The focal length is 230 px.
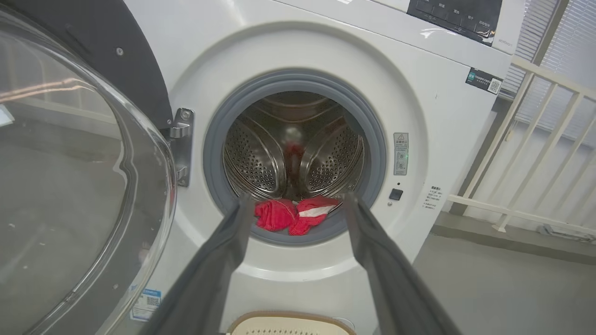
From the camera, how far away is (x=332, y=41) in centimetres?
34.5

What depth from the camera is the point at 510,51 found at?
0.344 metres

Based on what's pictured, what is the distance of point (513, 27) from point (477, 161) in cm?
140.6

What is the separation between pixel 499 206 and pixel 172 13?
207.3cm

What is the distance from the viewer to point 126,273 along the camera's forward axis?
25.6 cm

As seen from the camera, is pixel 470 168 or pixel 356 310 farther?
pixel 470 168

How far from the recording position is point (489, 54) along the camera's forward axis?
346 mm

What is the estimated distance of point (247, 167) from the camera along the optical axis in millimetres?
804

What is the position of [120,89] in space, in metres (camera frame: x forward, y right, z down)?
(0.233, -0.191, -0.096)

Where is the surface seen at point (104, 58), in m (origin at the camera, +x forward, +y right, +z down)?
(0.209, -0.189, -0.117)

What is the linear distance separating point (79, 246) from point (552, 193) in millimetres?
2378

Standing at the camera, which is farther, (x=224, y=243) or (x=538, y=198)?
(x=538, y=198)

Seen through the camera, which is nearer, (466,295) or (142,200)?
(142,200)

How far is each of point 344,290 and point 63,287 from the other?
47.7 cm

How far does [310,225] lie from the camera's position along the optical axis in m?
0.495

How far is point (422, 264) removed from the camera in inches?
42.98

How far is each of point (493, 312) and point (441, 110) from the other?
101.0 centimetres

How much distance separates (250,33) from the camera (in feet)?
1.085

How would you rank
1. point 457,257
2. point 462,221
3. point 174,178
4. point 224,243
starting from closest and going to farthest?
point 224,243, point 174,178, point 457,257, point 462,221

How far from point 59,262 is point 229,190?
10.36 inches

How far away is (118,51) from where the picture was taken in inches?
8.76

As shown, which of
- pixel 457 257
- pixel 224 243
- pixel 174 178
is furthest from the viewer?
pixel 457 257

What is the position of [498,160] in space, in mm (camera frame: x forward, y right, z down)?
(1467, 1332, -124)
